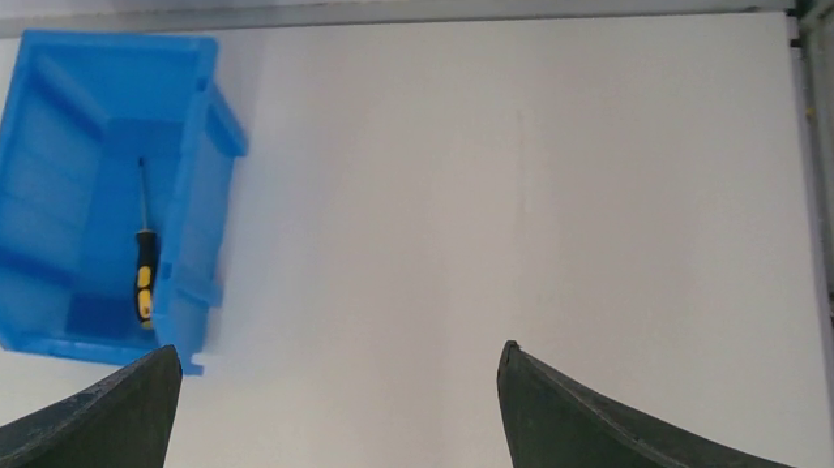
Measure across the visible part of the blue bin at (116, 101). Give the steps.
Real span ≈ 24.3 cm
Opposite edges: (79, 358), (134, 34)
Span in pixels = √((134 - 79)² + (358 - 34)²) = 329 px
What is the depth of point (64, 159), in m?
0.463
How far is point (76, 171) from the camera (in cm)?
48.0
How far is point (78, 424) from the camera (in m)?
0.092
